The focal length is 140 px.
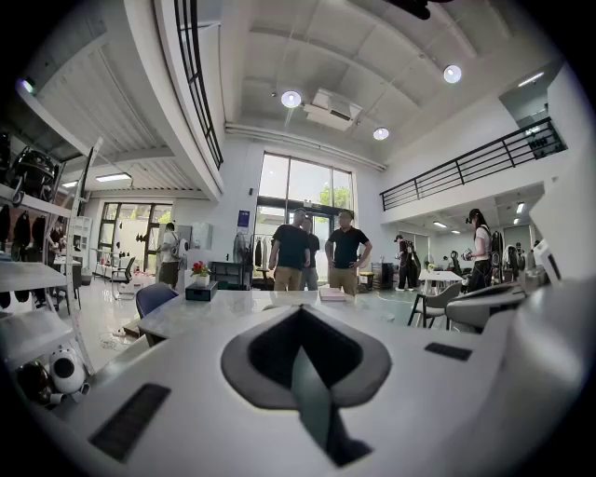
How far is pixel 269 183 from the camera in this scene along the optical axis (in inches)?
164.71

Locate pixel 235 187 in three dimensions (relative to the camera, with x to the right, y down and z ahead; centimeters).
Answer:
(-178.1, -139.7, 359.5)

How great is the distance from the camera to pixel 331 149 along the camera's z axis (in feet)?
14.453

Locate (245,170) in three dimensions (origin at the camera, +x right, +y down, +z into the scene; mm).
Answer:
(-1572, -1959, 3741)

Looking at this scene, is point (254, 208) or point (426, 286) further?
point (254, 208)

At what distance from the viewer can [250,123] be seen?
144.19 inches

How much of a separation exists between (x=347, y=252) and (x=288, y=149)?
4.010m

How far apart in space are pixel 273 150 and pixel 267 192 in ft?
5.053

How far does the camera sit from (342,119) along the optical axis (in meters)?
3.385

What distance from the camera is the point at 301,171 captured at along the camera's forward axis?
181.93 inches

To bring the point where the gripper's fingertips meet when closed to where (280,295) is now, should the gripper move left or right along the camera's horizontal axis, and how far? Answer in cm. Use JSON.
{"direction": "left", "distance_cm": 13.7}

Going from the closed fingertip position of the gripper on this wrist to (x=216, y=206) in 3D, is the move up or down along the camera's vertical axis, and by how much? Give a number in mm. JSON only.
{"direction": "up", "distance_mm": 894}

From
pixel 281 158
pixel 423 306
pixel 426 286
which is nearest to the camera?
pixel 423 306

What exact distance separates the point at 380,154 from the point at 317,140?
3.088 metres

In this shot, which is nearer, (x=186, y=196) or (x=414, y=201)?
(x=186, y=196)

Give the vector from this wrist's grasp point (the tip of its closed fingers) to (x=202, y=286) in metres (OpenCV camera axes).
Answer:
(-0.580, 0.235, 0.604)

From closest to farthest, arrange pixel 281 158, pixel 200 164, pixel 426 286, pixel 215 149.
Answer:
pixel 426 286, pixel 200 164, pixel 215 149, pixel 281 158

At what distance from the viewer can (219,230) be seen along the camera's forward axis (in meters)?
3.358

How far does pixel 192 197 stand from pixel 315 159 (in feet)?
13.590

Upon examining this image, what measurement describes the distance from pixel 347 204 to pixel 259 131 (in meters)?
3.951

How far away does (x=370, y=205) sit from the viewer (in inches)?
197.48

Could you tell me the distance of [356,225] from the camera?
15.818ft

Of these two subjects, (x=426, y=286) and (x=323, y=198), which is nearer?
(x=426, y=286)

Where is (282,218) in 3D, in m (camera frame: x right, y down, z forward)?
(-0.502, -0.588, 4.214)

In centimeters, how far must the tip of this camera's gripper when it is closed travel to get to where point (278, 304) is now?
74.5

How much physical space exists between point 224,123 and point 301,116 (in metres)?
2.445

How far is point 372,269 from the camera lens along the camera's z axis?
432.7 cm
